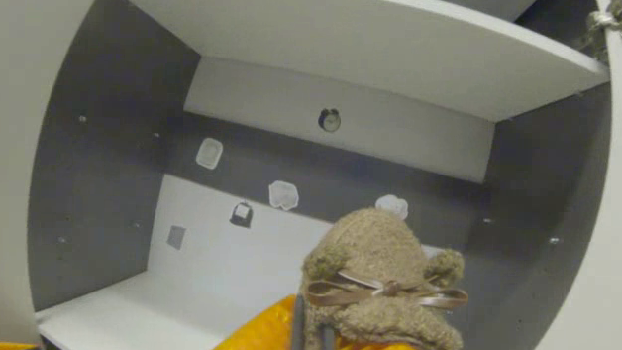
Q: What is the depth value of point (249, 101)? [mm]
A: approximately 474 mm
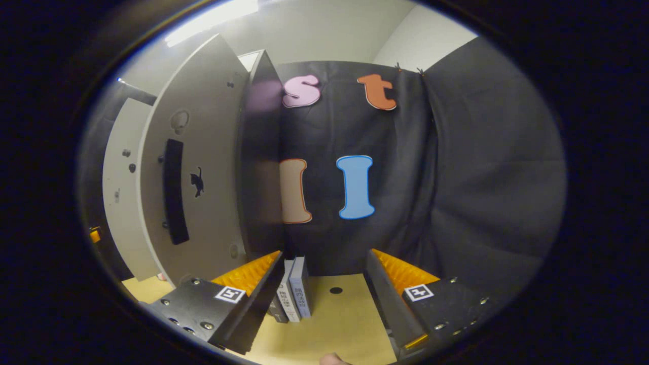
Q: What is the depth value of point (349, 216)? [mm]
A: approximately 717 mm
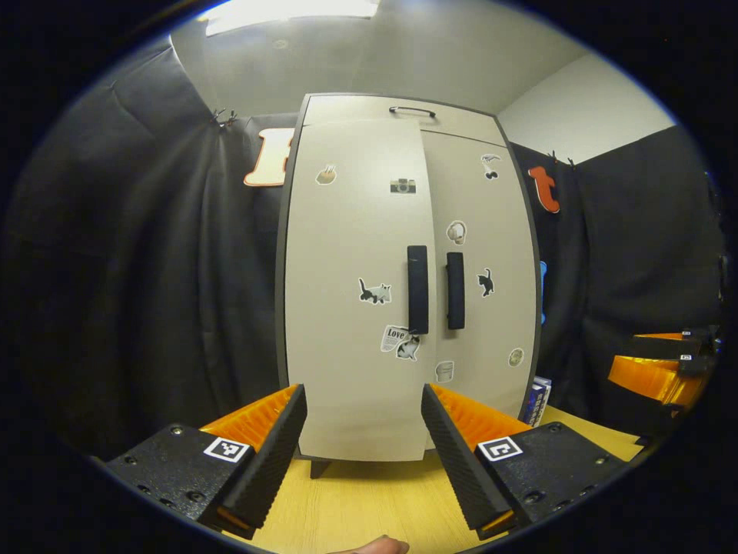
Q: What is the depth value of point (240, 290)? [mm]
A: approximately 714 mm
